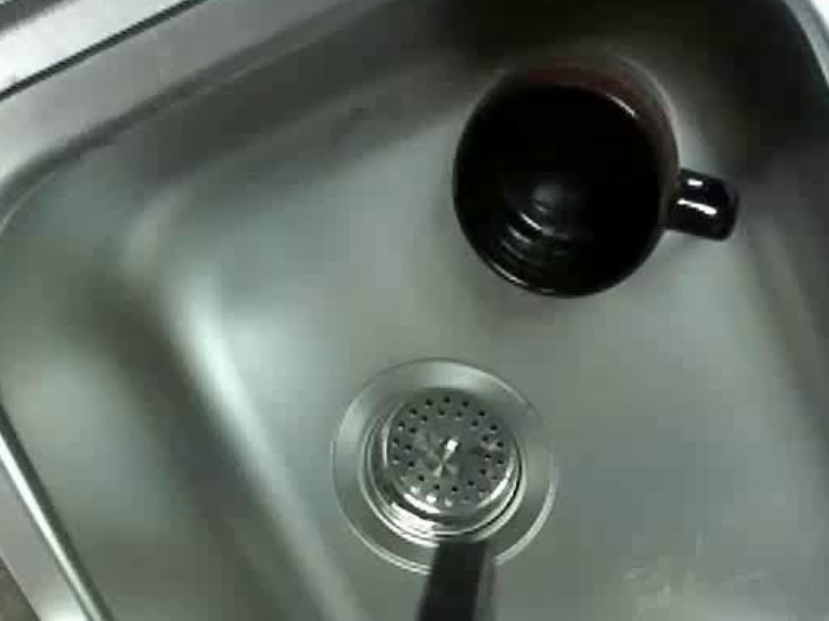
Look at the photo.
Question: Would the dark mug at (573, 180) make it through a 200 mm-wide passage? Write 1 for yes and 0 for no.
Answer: 1

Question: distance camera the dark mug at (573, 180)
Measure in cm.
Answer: 48.1 cm

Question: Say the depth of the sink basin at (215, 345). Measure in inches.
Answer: 24.5 in

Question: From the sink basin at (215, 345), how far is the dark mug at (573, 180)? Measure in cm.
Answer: 24.1 cm

